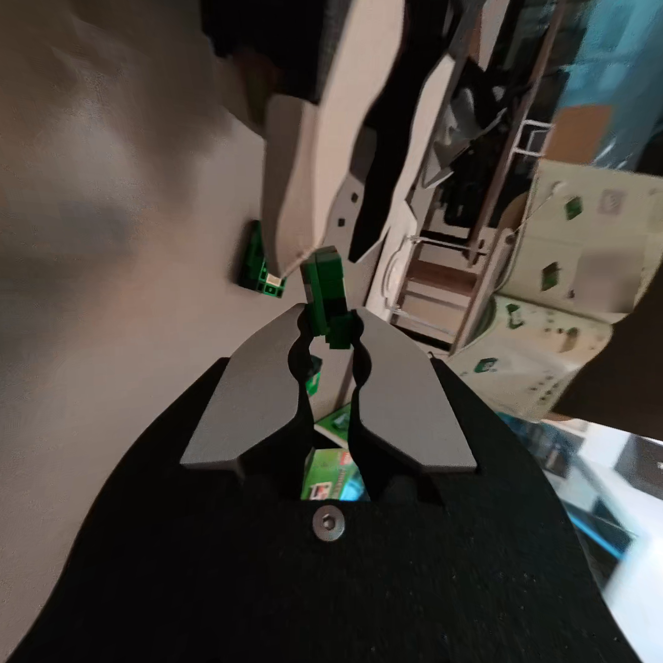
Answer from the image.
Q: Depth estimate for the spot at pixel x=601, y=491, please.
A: 2567 millimetres.
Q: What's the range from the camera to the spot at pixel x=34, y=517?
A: 136 millimetres.
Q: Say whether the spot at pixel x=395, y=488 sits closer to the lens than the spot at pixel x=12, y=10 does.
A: Yep.
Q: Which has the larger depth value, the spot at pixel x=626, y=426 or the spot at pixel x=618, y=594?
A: The spot at pixel x=618, y=594.
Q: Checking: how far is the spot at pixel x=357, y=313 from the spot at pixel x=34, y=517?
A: 185 millimetres.
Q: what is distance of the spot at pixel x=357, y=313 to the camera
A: 119 millimetres.
